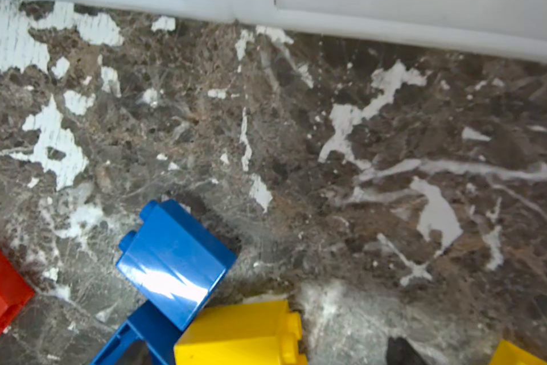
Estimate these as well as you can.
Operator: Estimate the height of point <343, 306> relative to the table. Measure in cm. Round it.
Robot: Its height is 0 cm.
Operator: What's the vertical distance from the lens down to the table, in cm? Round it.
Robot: It's 16 cm up.
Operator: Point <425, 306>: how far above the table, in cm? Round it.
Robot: Its height is 0 cm.
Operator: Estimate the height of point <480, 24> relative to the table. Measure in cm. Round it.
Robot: Its height is 4 cm.
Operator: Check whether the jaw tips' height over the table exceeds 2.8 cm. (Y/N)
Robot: Y
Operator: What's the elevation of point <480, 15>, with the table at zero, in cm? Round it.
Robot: Its height is 4 cm.
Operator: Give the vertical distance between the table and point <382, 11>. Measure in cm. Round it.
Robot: It's 4 cm up.
